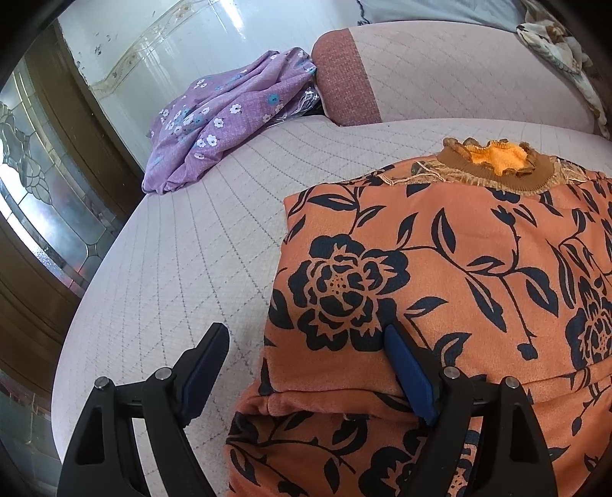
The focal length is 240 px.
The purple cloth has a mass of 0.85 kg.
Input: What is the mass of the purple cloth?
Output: The purple cloth has a mass of 0.85 kg.
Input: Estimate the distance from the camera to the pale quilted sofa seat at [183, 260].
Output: It's roughly 224 mm from the lens.
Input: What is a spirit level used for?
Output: A spirit level is used to check whether a surface is perfectly horizontal or vertical.
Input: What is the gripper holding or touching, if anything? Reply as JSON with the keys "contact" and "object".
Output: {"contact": "touching", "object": "orange fabric with dark flowers"}
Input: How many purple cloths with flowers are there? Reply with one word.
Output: One
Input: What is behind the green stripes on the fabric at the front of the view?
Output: The fabric at the front has no green stripes; it is orange with a dark flower and leaf pattern.
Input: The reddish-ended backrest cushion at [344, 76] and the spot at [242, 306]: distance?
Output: My estimate is 412 mm.
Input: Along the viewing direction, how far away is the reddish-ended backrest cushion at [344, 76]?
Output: 319 mm or so.
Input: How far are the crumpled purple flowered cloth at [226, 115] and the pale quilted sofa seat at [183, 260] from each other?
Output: That's roughly 299 mm.
